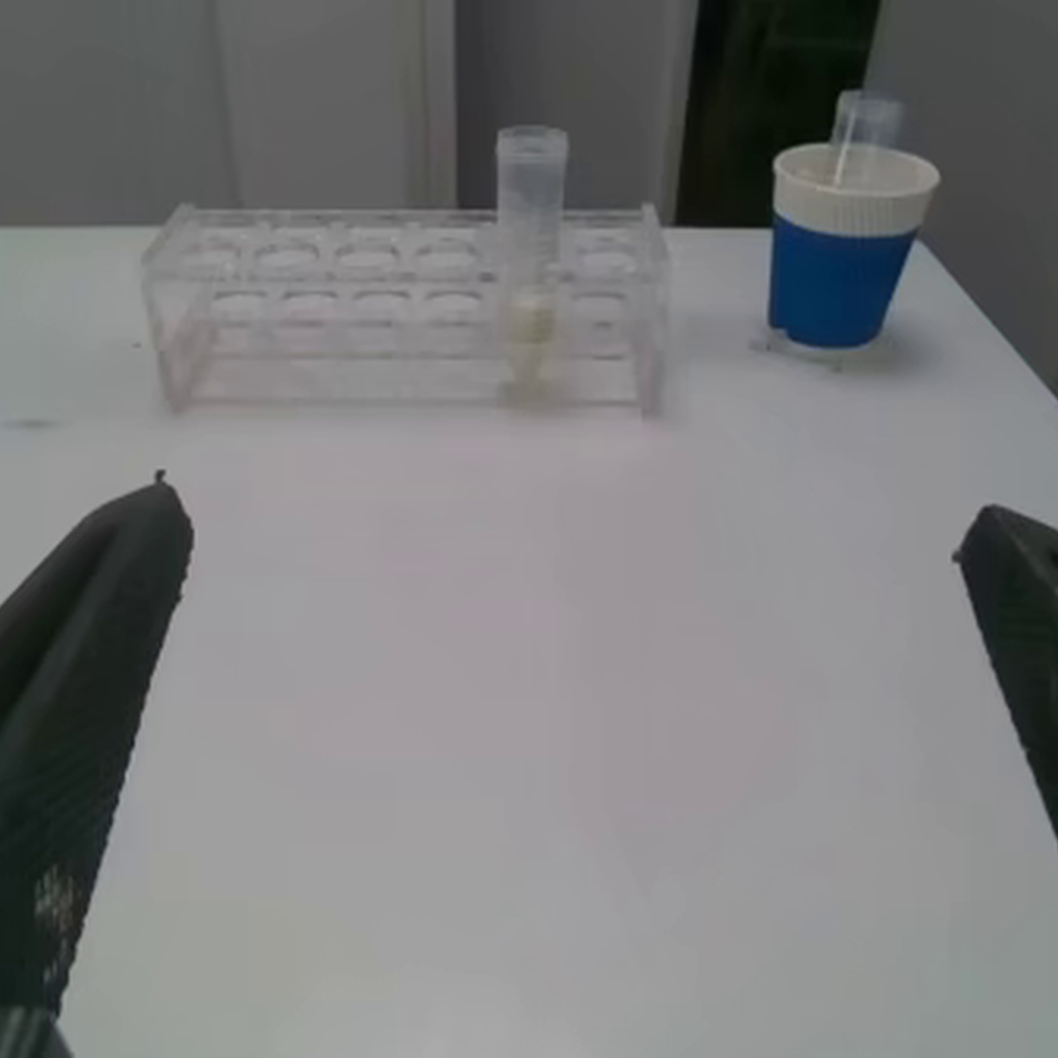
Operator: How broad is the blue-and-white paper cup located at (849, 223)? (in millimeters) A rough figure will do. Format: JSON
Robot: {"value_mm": 62}
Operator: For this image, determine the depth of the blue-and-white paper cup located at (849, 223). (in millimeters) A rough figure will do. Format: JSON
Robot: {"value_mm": 478}
